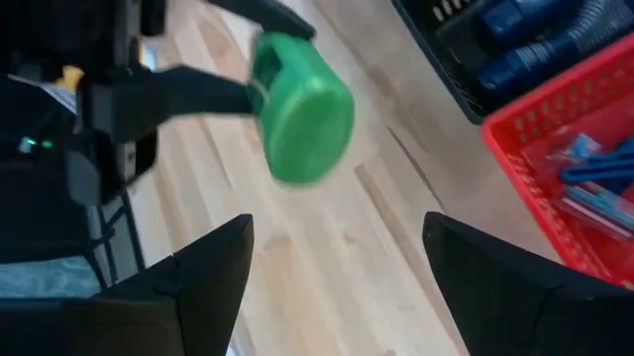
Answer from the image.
Where should a robot be, left or right of the red basket at 581,103, to push it away from the side edge of the picture it's nearest? Answer: right
Which side edge of the image is the red basket at 581,103 close to, right or left? Answer: right
